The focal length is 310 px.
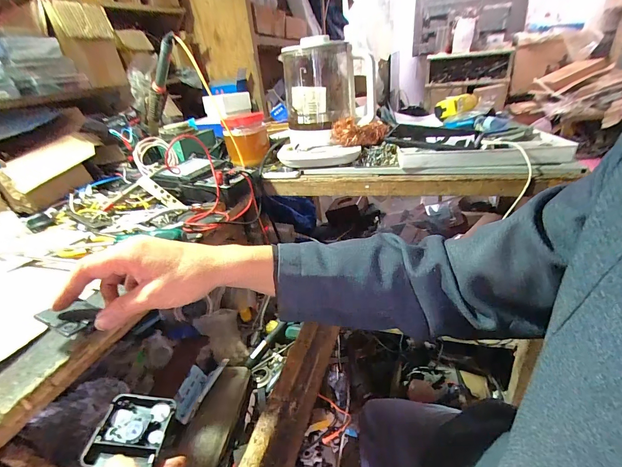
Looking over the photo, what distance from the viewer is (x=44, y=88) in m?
0.55

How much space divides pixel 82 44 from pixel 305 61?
0.44 m

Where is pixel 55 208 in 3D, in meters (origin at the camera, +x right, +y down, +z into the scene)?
(-0.469, -0.046, 0.573)

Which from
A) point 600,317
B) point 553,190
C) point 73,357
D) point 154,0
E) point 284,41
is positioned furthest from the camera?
point 284,41

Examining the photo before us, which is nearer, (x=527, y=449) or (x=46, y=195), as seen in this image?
(x=527, y=449)

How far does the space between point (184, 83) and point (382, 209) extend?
0.74 meters

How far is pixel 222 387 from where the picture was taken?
42.1 cm

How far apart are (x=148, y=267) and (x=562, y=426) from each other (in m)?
0.33

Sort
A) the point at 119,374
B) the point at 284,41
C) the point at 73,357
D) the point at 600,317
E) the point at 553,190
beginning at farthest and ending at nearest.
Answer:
the point at 284,41 → the point at 119,374 → the point at 73,357 → the point at 553,190 → the point at 600,317

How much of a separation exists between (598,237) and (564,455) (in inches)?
5.21

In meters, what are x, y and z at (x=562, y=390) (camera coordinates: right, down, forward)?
(0.157, 0.098, 0.196)

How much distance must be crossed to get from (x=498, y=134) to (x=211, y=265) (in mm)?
573

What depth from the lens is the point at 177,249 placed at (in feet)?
1.00

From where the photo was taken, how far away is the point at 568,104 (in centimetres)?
200.8

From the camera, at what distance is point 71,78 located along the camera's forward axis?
595 mm

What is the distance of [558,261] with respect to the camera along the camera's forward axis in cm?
23.7

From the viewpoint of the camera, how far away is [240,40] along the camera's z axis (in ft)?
3.19

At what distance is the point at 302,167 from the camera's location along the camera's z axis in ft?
2.01

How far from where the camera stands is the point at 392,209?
1015 mm

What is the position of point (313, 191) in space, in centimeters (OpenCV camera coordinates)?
(0.6, -8.3, 61.1)

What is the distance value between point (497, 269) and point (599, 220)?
8.5 cm

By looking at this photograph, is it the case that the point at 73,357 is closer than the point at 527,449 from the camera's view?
No

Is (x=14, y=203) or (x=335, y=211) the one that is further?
(x=335, y=211)
